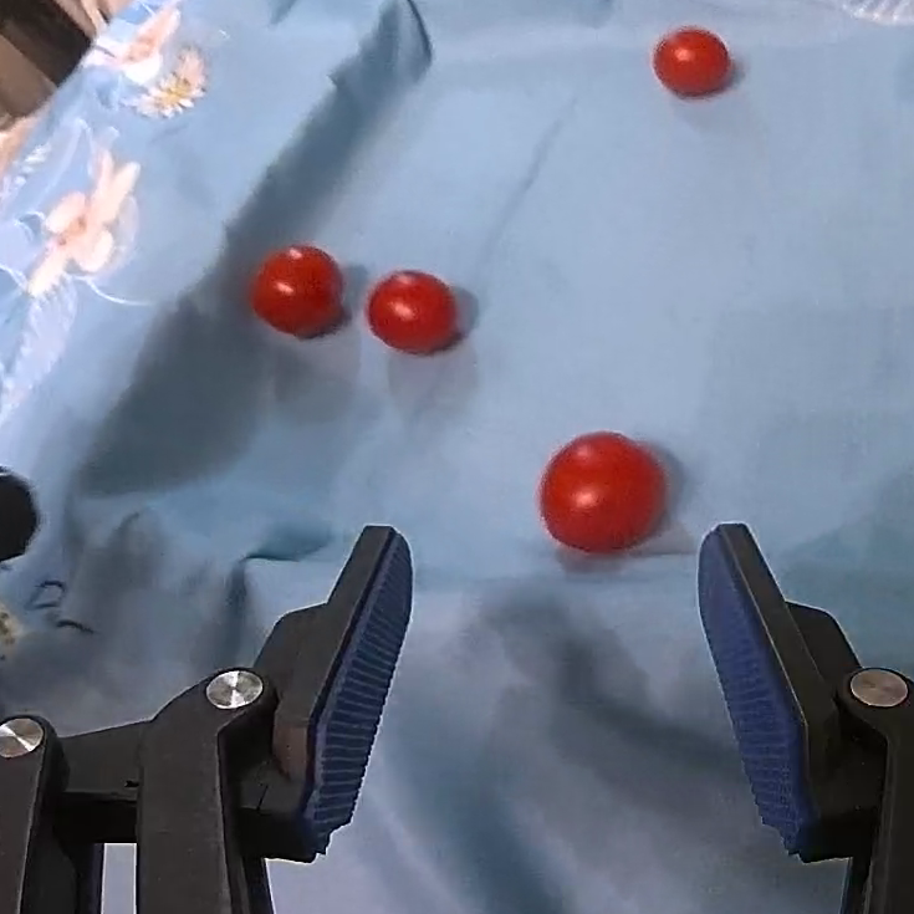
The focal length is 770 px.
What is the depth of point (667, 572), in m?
0.16
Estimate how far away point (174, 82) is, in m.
0.41
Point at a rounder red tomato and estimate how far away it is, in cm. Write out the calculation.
Location: (296, 286)
Endpoints: (297, 245), (297, 336)
Size in pixels = 336 - 245 = 91 px
True size ≈ 3.1 cm
Distance from the camera = focal length × true size / size in pixels = 770 × 3.1 / 91 = 26.2 cm
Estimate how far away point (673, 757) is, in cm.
13.5
